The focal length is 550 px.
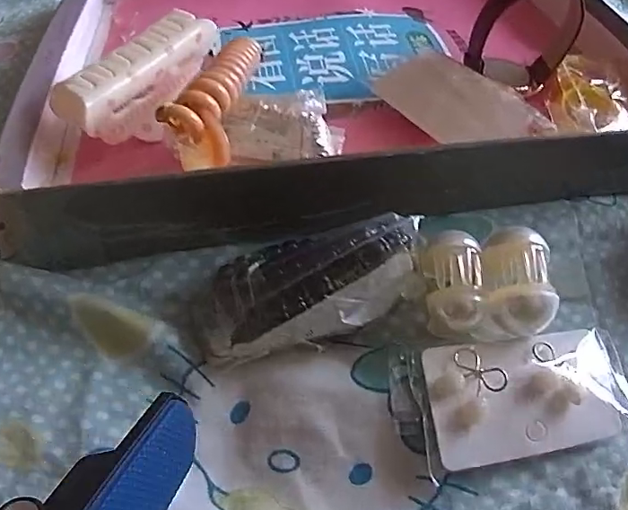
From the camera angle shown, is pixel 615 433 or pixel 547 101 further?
pixel 547 101

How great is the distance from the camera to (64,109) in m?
0.201

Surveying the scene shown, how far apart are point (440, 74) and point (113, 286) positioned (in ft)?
0.547

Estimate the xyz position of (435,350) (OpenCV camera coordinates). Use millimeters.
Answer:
(37, 30, 168)

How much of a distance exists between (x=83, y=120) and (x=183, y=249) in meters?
0.064

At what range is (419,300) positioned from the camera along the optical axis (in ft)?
0.581

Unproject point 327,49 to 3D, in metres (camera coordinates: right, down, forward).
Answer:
(0.004, -0.107, 0.275)

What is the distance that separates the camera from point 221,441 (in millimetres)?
163

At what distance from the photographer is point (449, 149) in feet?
0.588

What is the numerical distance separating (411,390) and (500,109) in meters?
0.126

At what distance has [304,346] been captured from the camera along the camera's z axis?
17.7cm

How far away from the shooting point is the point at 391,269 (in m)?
0.166

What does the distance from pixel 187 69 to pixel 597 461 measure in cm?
22.4

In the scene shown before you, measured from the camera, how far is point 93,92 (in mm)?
195

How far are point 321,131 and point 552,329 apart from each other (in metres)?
0.115

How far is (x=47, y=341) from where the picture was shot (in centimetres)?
17.4

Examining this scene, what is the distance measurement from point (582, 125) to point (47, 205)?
0.223 m

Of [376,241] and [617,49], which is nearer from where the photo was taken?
[376,241]

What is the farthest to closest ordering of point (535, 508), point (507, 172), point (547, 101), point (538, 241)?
point (547, 101), point (507, 172), point (538, 241), point (535, 508)

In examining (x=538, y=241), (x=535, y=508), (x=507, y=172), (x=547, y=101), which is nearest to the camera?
(x=535, y=508)

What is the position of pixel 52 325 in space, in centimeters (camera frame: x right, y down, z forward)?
(-9.2, 2.4, 17.7)

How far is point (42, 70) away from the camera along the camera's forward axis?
0.221 meters

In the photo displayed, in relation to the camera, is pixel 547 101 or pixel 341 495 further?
pixel 547 101
